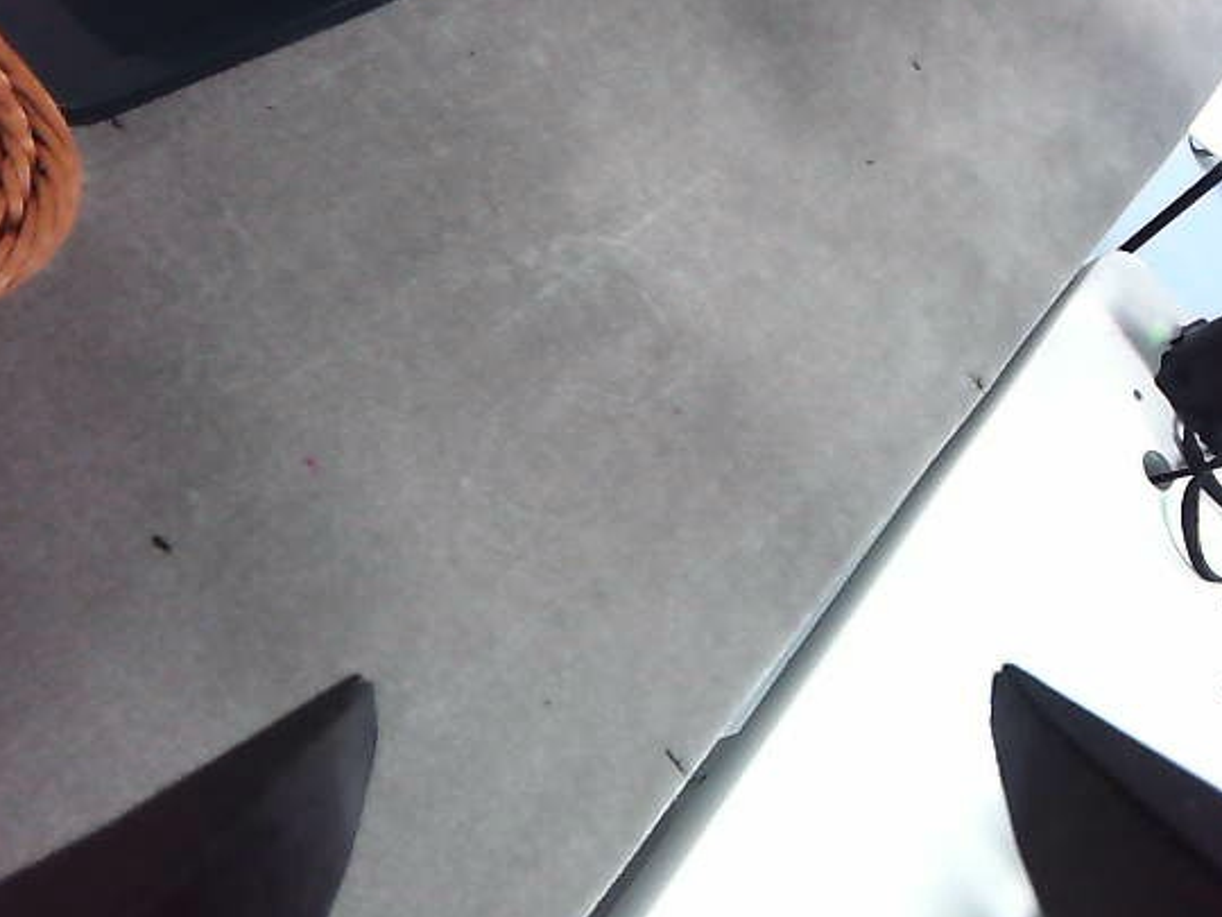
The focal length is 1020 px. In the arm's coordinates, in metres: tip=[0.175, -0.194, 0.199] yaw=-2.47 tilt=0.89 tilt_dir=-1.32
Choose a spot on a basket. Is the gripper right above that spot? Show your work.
Basket: at (14, 180)
Spot straight below the gripper: (383, 825)
Gap right in the picture ≈ -0.105 m
Gap up in the picture ≈ 0.118 m
Picture right, in the arm's axes = (cos(yaw), sin(yaw)) = (cos(-2.47), sin(-2.47)) = (-0.783, -0.622)
Picture up, in the arm's axes = (-sin(yaw), cos(yaw)) = (0.622, -0.783)
Move = gap right · picture right + gap up · picture up = -0.105 · (-0.783, -0.622) + 0.118 · (0.622, -0.783) = (0.156, -0.027) m
Goal = tip + move = (0.175, -0.194) + (0.156, -0.027) = (0.331, -0.221) m
Distance to move = √(0.156² + (-0.027)²) = 0.158 m
Lined up (within 0.02 m)? 0.158 ≥ 0.02, so no
